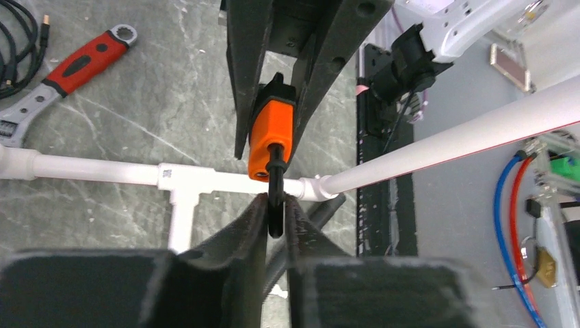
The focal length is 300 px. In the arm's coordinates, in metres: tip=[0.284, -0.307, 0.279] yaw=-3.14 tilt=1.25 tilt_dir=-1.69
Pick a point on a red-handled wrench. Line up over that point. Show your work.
Red-handled wrench: pixel (75, 65)
Going straight down, the gripper lands at: (277, 200)
Gap right in the picture ≈ -0.189 m
Gap up in the picture ≈ 0.202 m
Picture right, in the arm's axes = (cos(yaw), sin(yaw)) = (cos(-3.14), sin(-3.14)) = (-1.000, -0.002)
Picture up, in the arm's axes = (-sin(yaw), cos(yaw)) = (0.002, -1.000)
Move = gap right · picture right + gap up · picture up = -0.189 · (-1.000, -0.002) + 0.202 · (0.002, -1.000) = (0.189, -0.202) m
New position = tip + move = (0.284, -0.307) + (0.189, -0.202) = (0.473, -0.509) m
Length of the move = √(0.189² + (-0.202)²) = 0.277 m
Lined up to begin with (within 0.02 m)? 0.277 ≥ 0.02, so no
